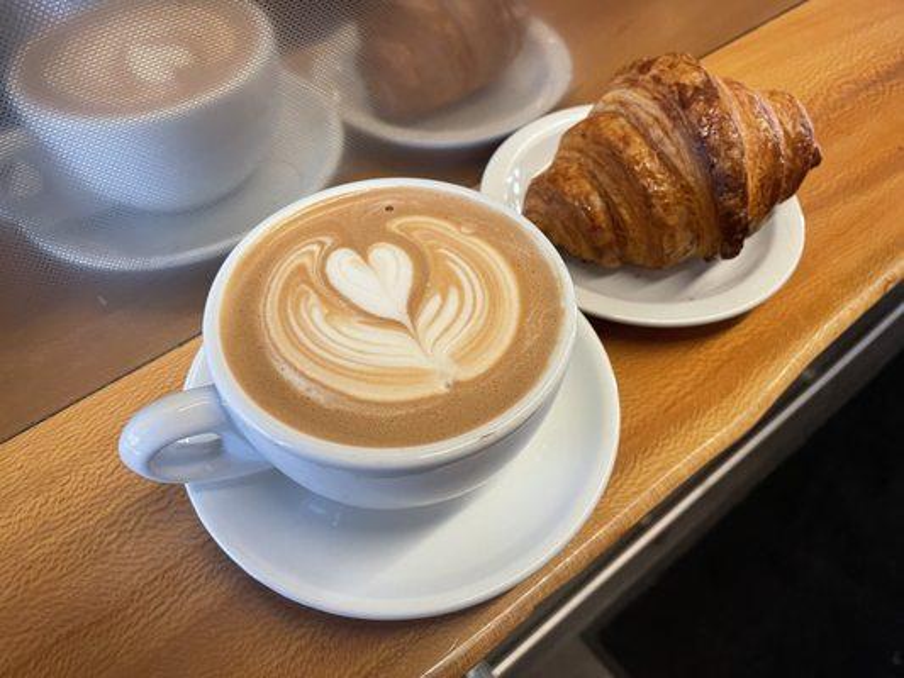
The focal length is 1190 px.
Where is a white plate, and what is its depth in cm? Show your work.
Location: (429, 534)
Opposite edges: (243, 568), (613, 463)
Apparent span = sqrt((613 - 243)**2 + (568 - 463)**2) = 385 px
Real span ~ 13.0 cm
Depth = focal length * real span / apparent span = 1190 * 13.0 / 385 = 40.2 cm
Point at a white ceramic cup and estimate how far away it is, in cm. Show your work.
Location: (323, 455)
Opposite edges: (119, 444), (563, 370)
Apparent span = sqrt((563 - 119)**2 + (444 - 370)**2) = 450 px
Real span ~ 14.1 cm
Depth = focal length * real span / apparent span = 1190 * 14.1 / 450 = 37.3 cm
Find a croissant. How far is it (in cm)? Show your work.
Location: (670, 166)
Opposite edges: (524, 214), (809, 122)
Apparent span = sqrt((809 - 524)**2 + (214 - 122)**2) = 299 px
Real span ~ 12.6 cm
Depth = focal length * real span / apparent span = 1190 * 12.6 / 299 = 50.1 cm
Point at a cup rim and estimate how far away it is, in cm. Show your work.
Location: (385, 453)
Opposite edges: (209, 365), (572, 338)
Apparent span = sqrt((572 - 209)**2 + (365 - 338)**2) = 364 px
Real span ~ 11.1 cm
Depth = focal length * real span / apparent span = 1190 * 11.1 / 364 = 36.3 cm
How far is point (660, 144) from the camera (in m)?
0.496
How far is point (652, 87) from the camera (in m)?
0.500
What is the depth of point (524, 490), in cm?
41.5
